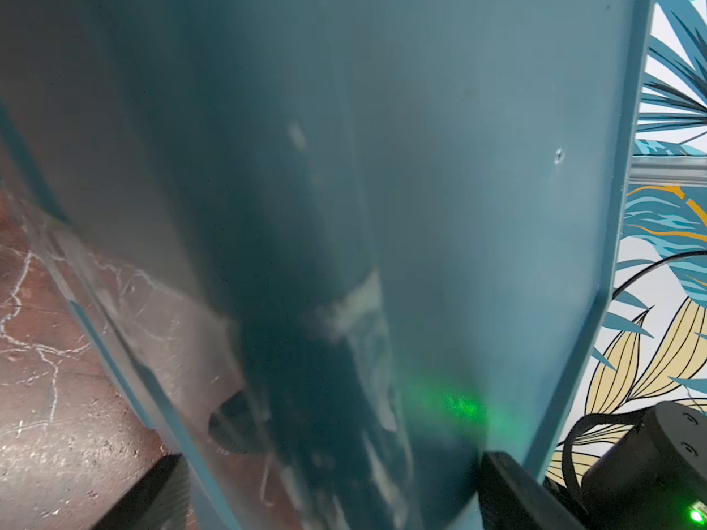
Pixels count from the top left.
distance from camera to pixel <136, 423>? 25.3 cm
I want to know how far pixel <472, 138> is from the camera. 6.3 cm
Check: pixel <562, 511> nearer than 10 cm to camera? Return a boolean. True
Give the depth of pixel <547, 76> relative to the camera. 8.2 cm
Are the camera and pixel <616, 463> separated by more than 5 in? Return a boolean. True
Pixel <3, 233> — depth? 18.2 cm
